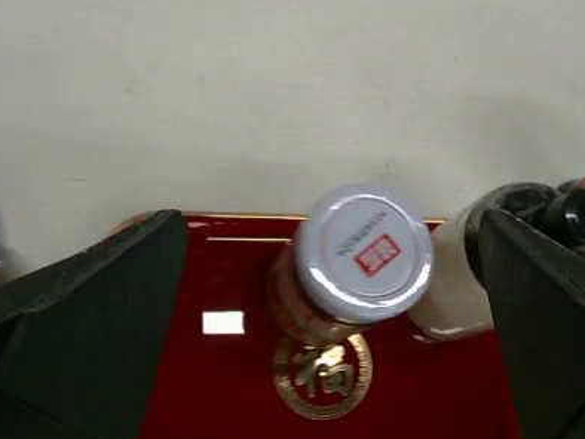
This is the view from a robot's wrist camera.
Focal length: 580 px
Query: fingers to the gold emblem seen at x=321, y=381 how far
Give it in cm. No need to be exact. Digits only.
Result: 20
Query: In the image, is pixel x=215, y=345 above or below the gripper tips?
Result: below
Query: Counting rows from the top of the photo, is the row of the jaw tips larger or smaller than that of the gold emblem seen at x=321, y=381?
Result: smaller
